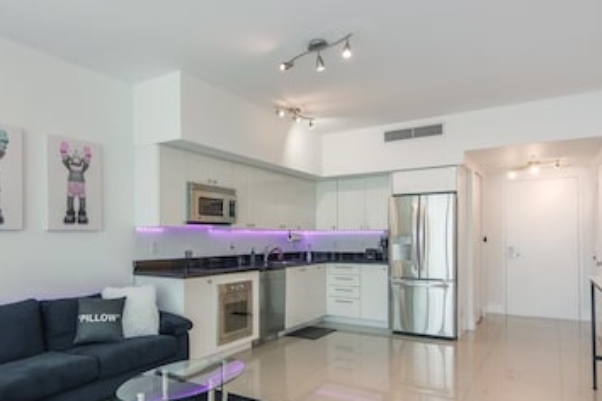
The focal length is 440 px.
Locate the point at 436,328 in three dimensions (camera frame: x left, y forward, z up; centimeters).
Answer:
(-164, 571, -163)

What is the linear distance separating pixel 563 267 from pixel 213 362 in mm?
6163

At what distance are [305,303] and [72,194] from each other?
3.45 metres

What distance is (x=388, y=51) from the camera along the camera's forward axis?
3.86 m

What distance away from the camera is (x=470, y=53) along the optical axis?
3978mm

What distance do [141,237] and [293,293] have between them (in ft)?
7.38

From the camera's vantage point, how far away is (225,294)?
453 centimetres

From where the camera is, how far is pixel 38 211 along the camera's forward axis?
3.41 metres

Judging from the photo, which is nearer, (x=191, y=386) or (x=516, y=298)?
(x=191, y=386)

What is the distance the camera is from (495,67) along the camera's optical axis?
4.31m

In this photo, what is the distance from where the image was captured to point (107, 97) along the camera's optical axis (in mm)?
4081

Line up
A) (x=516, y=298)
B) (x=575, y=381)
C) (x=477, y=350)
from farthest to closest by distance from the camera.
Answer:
(x=516, y=298), (x=477, y=350), (x=575, y=381)

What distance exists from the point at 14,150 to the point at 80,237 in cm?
91

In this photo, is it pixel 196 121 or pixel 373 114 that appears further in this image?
pixel 373 114

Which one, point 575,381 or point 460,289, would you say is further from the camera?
point 460,289

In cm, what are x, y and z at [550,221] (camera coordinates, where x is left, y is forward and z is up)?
(-367, 729, -37)

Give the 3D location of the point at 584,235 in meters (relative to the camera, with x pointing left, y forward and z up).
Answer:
(-4.04, 7.08, -0.56)

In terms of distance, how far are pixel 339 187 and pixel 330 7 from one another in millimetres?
3995

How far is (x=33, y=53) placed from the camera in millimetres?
3471

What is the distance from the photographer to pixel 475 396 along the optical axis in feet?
11.9

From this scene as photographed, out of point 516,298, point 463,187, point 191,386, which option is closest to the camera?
point 191,386

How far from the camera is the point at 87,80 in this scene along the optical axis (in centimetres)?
390

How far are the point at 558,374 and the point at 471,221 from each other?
2443 mm
